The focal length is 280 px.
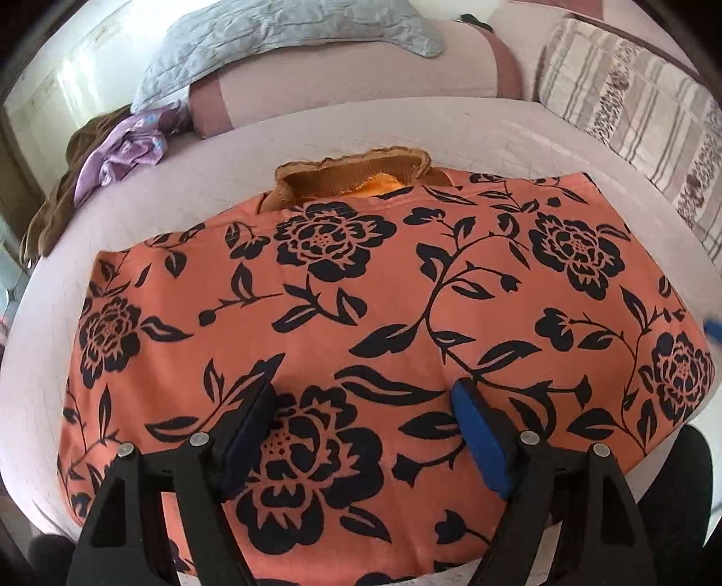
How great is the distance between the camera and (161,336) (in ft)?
0.439

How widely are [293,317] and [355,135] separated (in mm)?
301

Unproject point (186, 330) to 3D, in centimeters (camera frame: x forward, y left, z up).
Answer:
(13.7, 10.0, -1.3)

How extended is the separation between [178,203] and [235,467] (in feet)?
1.086

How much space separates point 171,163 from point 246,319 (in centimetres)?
47.0

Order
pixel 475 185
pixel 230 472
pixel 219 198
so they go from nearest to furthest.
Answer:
pixel 230 472 < pixel 475 185 < pixel 219 198

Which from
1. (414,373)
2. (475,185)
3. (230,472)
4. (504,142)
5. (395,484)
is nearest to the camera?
(230,472)

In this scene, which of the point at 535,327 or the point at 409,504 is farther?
the point at 535,327

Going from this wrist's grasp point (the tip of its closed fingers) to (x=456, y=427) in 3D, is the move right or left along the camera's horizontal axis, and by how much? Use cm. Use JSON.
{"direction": "right", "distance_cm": 3.8}

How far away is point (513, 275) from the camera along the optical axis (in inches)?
5.42

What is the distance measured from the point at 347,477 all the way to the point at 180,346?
112 mm

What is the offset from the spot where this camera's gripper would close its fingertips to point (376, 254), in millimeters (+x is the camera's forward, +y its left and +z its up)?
(29, -10, 66)

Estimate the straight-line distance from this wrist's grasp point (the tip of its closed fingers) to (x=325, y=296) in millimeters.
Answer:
47

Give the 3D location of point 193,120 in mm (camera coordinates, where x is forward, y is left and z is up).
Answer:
(441, 383, 432)

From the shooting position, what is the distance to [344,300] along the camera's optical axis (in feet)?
0.466

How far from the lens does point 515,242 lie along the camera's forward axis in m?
0.152

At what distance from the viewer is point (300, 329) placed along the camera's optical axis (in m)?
0.134

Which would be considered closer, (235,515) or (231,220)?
(235,515)

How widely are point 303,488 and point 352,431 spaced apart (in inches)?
1.21

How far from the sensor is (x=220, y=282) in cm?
15.8

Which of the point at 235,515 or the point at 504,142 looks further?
the point at 504,142

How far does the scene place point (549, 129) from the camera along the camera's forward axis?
1.155ft

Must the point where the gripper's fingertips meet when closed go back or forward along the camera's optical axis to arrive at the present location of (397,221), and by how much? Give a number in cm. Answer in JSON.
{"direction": "forward", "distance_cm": 4.5}

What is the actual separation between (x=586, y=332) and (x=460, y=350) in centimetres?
7.8

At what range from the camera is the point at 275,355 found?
126mm

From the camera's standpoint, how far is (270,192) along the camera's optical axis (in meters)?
0.217

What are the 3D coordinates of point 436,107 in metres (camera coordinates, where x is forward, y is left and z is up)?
(0.393, -0.139, 0.366)
